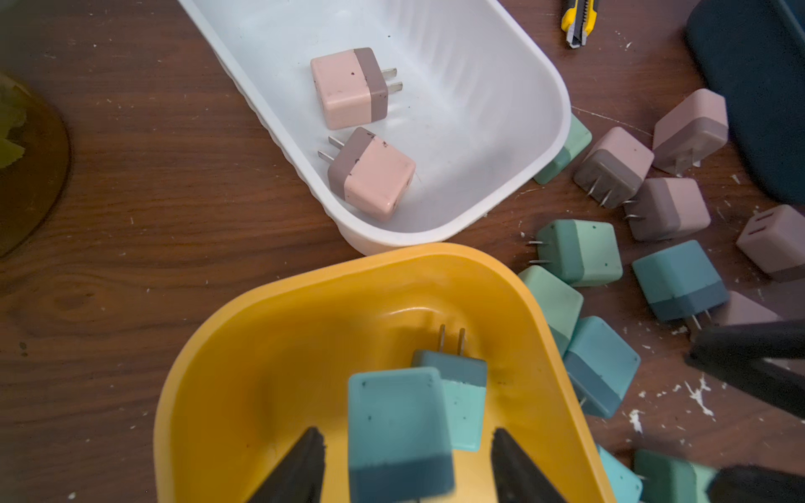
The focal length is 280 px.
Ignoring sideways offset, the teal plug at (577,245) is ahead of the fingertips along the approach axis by 11.8 cm.
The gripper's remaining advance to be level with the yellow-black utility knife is 28.9 cm.
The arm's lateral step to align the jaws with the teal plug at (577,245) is 11.9 cm right.
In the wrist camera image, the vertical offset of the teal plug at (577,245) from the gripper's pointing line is 1.7 cm up.
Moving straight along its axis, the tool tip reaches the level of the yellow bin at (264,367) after 5.7 cm.
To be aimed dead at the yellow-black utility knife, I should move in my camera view up.
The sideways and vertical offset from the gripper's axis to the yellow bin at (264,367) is 7.8 cm left and 2.8 cm down.
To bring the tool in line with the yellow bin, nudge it left.
